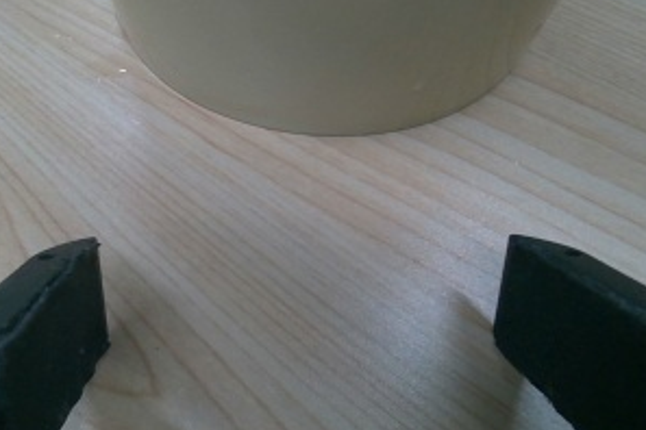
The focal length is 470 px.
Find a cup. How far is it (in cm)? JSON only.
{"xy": [314, 48], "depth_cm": 10.0}
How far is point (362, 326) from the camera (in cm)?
10.1
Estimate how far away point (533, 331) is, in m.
0.08
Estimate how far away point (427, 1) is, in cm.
9.0
